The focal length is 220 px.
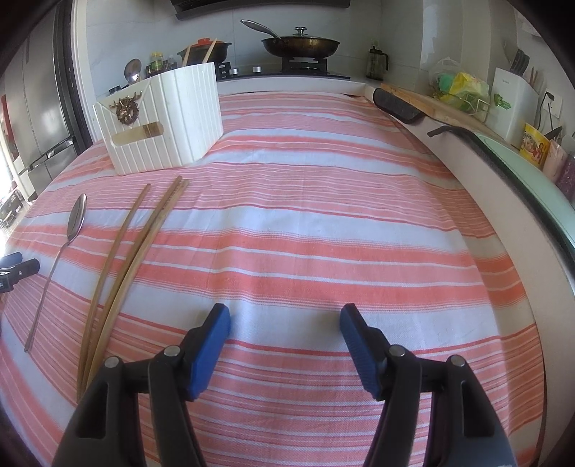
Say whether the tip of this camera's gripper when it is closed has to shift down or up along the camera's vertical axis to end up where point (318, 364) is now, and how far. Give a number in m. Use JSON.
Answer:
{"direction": "down", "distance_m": 0.023}

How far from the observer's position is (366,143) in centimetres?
27.5

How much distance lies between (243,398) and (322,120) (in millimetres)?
395

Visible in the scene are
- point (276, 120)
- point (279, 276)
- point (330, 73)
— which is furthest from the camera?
point (330, 73)

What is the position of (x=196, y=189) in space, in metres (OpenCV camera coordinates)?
(-0.088, -0.060, 0.206)

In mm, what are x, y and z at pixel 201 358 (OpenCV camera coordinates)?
(-31, 41, 71)

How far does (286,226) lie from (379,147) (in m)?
0.21

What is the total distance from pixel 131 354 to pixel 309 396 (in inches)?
4.17

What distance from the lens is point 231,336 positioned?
111 millimetres

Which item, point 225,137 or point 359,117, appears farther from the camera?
point 359,117

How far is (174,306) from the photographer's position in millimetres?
124

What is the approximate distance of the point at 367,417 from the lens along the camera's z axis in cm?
7.9

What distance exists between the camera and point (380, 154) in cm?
25.3

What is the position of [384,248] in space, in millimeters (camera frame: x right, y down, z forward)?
(74, 0, 150)

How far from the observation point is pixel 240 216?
17.4 cm

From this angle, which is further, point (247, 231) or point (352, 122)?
point (352, 122)

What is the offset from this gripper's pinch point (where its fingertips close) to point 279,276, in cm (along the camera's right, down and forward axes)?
(-0.4, -1.9, 0.8)

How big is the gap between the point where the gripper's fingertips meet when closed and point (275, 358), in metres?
0.03

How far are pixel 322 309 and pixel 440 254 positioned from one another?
109mm

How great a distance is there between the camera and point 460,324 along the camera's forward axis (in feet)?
0.34

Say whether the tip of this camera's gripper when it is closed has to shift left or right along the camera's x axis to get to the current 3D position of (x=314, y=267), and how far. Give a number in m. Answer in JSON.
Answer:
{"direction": "right", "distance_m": 0.019}

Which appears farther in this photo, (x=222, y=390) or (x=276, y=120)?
(x=276, y=120)

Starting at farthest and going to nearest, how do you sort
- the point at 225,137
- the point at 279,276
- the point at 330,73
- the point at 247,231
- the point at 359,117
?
1. the point at 330,73
2. the point at 359,117
3. the point at 225,137
4. the point at 247,231
5. the point at 279,276

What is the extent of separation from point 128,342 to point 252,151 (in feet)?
0.79

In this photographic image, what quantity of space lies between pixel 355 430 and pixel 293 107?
20.20 inches

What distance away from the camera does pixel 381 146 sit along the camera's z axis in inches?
10.76

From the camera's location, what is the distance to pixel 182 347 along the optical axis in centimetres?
7.4
